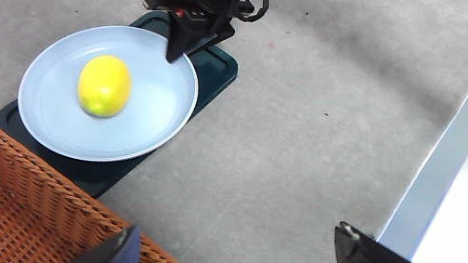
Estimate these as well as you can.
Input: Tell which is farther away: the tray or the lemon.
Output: the tray
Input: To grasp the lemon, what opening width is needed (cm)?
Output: 5.9 centimeters
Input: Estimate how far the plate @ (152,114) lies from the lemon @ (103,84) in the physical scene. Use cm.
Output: 6.8 centimeters
